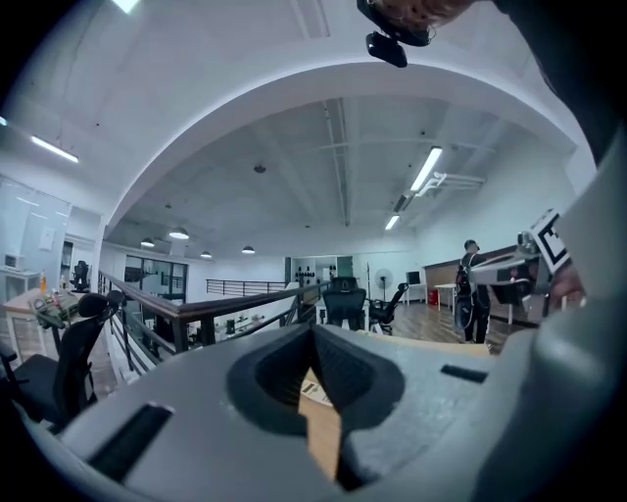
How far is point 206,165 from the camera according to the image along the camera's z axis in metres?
2.511

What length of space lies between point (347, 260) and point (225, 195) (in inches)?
178.71

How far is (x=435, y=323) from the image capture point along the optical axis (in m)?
2.584

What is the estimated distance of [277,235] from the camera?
574.3cm

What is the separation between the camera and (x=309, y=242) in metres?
5.550

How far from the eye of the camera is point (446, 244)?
3.782 m

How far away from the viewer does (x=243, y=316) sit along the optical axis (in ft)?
26.429

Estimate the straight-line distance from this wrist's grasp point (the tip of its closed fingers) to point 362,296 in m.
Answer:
1.727

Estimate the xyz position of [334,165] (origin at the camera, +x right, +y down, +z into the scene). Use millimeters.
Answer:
(483, -1861, 2917)

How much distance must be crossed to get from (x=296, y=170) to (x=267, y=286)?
13.515ft

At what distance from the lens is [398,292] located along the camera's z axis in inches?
90.36

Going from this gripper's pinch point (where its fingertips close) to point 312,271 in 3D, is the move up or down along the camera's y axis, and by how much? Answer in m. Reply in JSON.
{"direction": "down", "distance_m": 0.701}

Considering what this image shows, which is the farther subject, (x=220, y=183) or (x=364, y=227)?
(x=364, y=227)

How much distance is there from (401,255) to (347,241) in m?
2.169

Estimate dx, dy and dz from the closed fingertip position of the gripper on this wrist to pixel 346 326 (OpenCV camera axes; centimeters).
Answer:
(39.4, 84.6, 149.7)

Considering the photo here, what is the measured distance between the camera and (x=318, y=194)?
13.126 feet

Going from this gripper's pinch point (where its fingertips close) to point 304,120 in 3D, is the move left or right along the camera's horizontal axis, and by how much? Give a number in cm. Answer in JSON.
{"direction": "left", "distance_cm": 13.5}

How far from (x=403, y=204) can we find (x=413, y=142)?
4.831 feet

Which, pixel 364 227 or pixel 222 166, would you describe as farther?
pixel 364 227

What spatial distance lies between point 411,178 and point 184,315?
4.386m

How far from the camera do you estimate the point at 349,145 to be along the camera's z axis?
2.279 m

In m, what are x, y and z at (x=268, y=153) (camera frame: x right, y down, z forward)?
(-0.844, -1.904, 2.512)

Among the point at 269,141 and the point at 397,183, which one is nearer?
the point at 269,141

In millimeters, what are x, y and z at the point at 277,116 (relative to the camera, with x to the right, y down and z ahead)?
(-532, -2083, 1776)

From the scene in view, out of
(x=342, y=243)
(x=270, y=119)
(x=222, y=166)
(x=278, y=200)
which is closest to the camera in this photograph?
(x=270, y=119)

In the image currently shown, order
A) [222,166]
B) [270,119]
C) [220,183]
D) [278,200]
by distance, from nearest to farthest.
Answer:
1. [270,119]
2. [222,166]
3. [220,183]
4. [278,200]

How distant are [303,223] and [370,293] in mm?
3683
